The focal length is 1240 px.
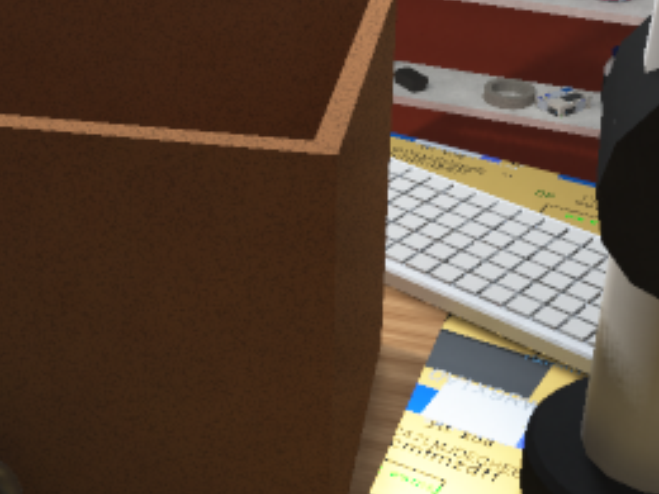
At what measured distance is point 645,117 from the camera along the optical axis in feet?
1.54

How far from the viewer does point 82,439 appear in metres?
0.55

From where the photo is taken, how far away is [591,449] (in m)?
0.59

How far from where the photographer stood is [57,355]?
0.53 m

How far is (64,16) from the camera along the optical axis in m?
0.66

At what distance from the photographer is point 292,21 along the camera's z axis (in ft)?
2.09

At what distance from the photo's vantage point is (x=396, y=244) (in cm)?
81.0

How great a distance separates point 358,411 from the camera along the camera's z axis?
0.64 meters
